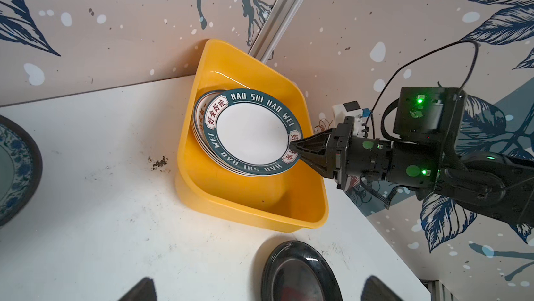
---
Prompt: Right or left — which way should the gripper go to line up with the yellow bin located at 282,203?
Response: right

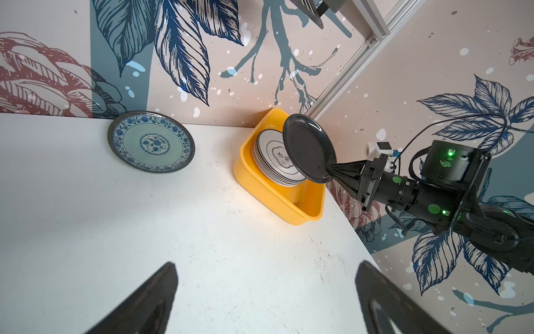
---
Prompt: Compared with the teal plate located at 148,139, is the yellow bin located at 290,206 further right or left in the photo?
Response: right

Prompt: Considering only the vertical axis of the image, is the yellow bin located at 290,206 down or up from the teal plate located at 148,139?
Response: down

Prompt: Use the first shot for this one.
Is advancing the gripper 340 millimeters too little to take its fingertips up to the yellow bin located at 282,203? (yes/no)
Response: no

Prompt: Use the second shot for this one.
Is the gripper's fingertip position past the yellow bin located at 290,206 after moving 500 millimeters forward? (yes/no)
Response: yes

